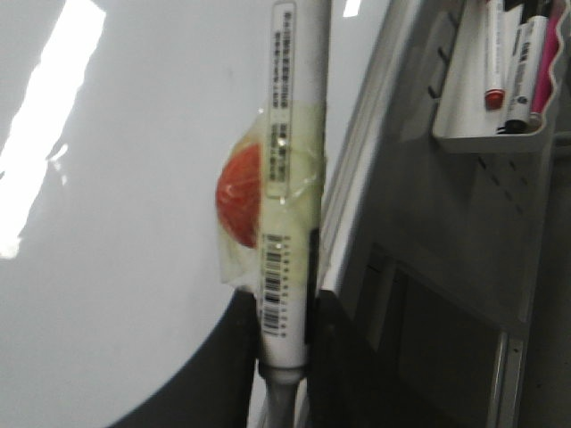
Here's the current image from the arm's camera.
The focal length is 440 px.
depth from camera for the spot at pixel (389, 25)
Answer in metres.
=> 0.249m
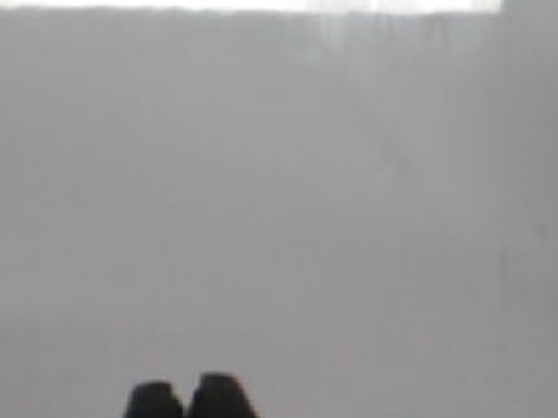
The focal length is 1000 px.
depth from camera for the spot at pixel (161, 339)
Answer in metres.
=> 0.256m
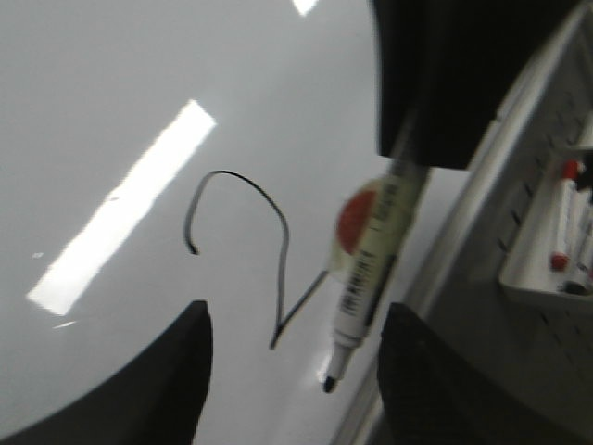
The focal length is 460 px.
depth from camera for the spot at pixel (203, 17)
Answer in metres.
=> 0.380m
